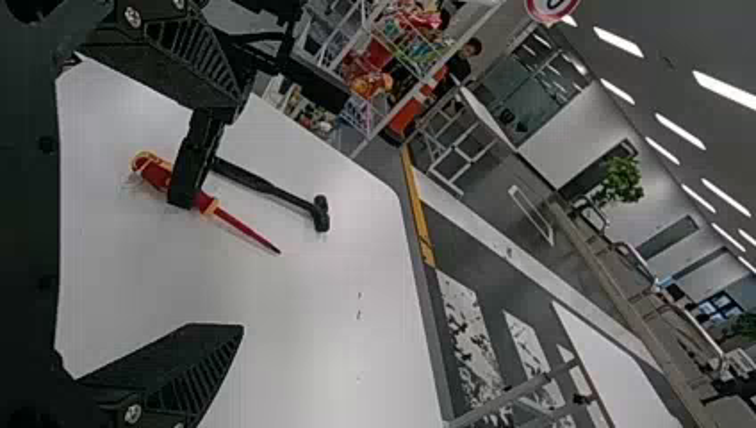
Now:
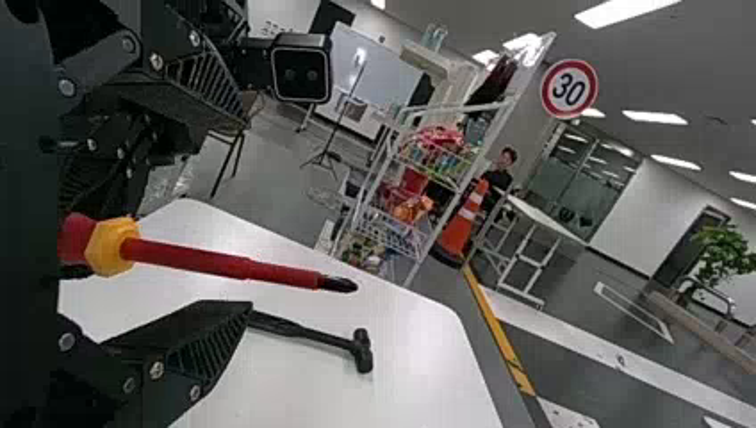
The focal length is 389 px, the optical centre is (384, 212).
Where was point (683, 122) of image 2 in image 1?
[640, 54]
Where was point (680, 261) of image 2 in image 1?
[584, 181]
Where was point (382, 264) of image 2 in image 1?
[332, 132]
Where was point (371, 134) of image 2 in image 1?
out of view
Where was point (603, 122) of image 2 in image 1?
[573, 32]
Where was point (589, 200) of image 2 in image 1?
[531, 107]
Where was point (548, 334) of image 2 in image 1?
[459, 221]
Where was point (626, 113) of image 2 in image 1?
[596, 29]
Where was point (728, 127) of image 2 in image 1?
[672, 71]
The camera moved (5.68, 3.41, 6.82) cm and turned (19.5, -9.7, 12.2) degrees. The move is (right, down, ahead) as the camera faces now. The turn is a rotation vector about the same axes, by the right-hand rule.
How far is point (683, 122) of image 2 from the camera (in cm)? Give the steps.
In image 1: (640, 54)
Lens distortion: small
With the camera's turn undone = (640, 54) rotated by (-19.5, 9.7, -12.2) degrees = (685, 127)
Disparity in y = 127 − 122 = 5 px, too small to triangulate
Depth by eye ≈ 506.3 cm
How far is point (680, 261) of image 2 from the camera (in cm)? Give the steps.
In image 1: (584, 181)
Lens distortion: small
With the camera's turn undone = (584, 181) rotated by (-19.5, 9.7, -12.2) degrees = (681, 264)
Disparity in y = 264 − 261 = 3 px, too small to triangulate
Depth by eye ≈ 681.2 cm
